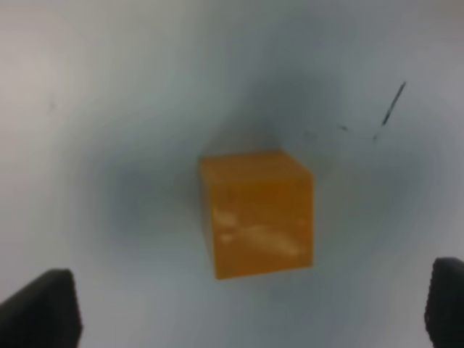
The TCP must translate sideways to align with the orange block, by 0.6 centimeters right.
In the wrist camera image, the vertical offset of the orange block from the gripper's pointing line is 0.7 centimeters up.
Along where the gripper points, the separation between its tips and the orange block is 4.6 centimeters.
